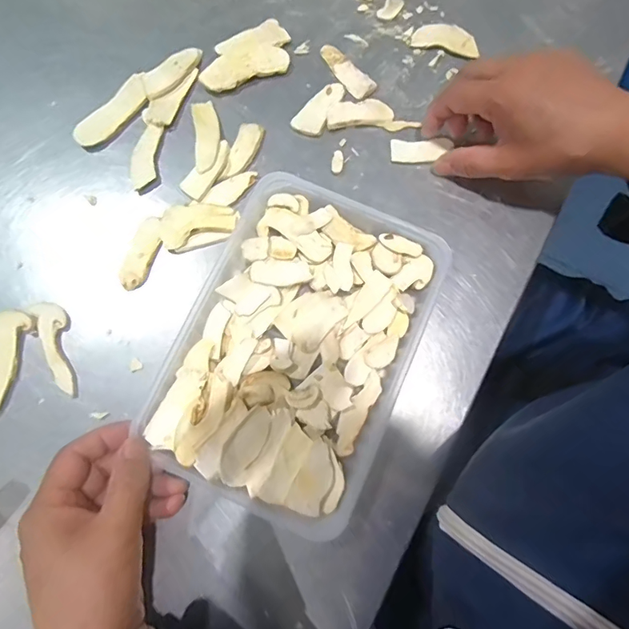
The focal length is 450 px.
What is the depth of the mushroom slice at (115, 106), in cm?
39.1
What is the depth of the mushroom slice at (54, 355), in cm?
34.5
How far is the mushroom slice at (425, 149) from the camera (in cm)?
38.7
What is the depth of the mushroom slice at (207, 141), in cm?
38.5
